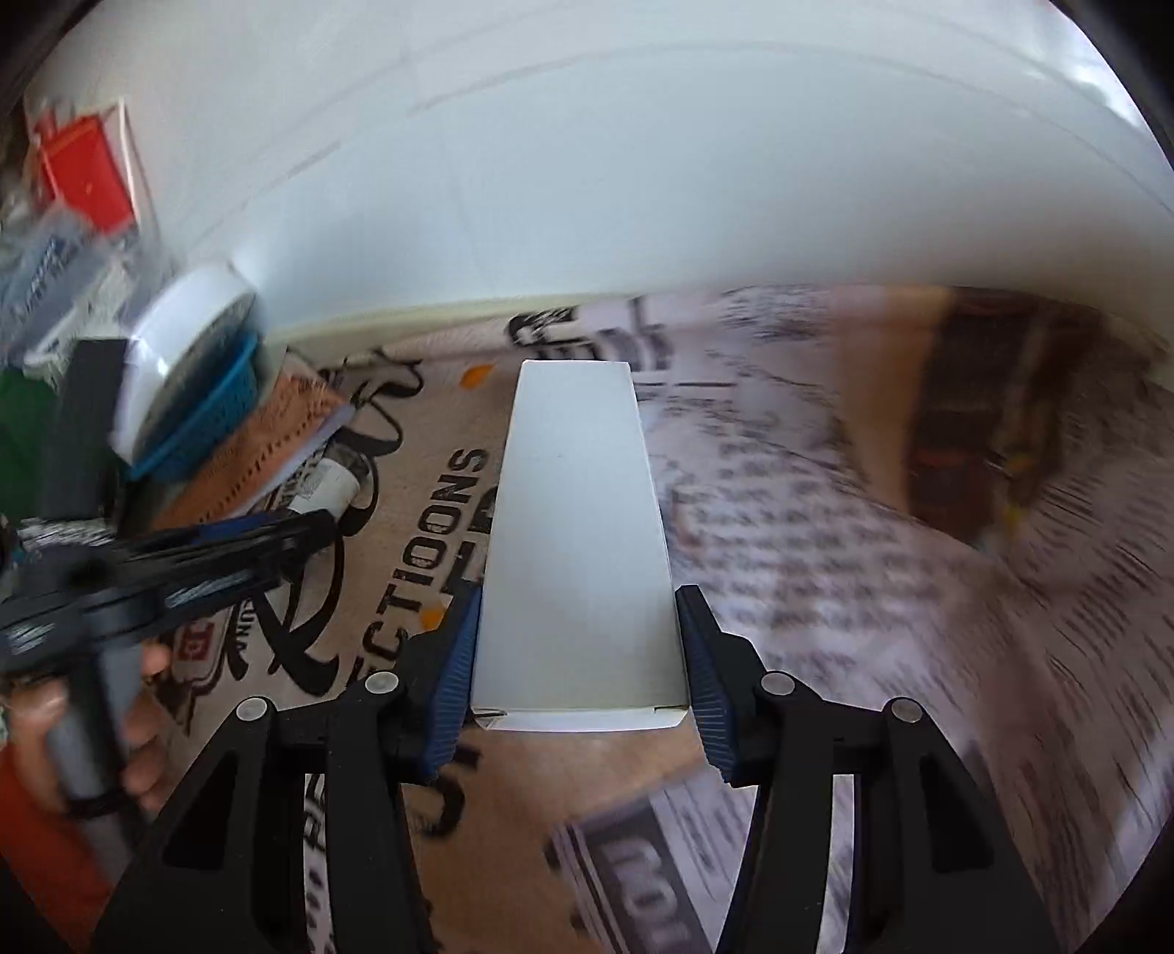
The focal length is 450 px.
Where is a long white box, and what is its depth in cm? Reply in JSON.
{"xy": [576, 543], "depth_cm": 13.2}
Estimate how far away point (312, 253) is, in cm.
29.0
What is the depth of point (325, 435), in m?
0.283
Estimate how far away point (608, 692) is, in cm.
10.1
